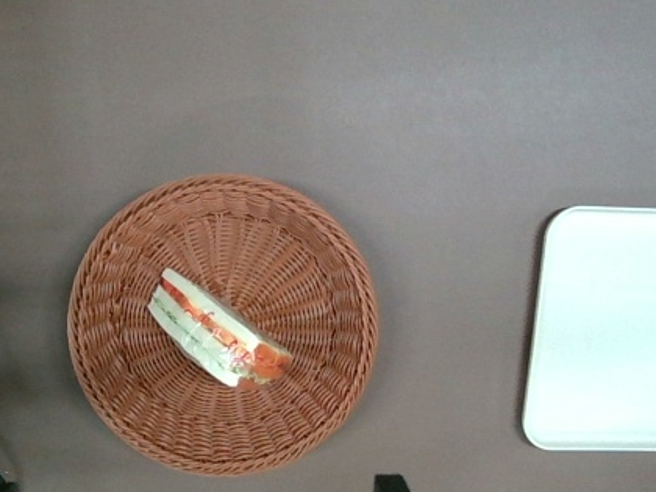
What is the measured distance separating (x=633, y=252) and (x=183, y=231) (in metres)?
0.46

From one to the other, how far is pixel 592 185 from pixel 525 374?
0.681ft

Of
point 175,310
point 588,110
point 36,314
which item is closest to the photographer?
point 175,310

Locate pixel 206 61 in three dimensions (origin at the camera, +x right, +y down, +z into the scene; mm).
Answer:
(-117, -176, 585)

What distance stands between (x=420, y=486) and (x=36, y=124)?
55.1cm

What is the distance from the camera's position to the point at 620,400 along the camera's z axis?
673mm

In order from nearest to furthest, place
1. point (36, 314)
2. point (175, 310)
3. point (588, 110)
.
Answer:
1. point (175, 310)
2. point (36, 314)
3. point (588, 110)

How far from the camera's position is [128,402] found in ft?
1.89

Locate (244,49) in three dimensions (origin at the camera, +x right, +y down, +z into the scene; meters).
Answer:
(-0.081, -0.188, 0.588)

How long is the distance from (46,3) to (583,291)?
0.60m

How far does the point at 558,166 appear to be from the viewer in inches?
25.14

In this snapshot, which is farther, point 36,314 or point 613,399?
point 613,399

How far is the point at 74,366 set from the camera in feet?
1.78

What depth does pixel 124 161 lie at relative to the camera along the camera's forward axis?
0.59 meters

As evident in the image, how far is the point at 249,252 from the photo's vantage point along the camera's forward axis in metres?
0.60

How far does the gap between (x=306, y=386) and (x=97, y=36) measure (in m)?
0.40

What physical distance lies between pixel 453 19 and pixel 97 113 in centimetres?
35.5

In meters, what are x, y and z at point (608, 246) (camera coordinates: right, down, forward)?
(0.287, 0.001, 0.651)

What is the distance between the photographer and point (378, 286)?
63.1 centimetres

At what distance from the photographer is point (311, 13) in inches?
23.32

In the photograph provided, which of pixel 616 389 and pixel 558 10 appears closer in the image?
pixel 558 10

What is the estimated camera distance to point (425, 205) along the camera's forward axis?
62.7 cm
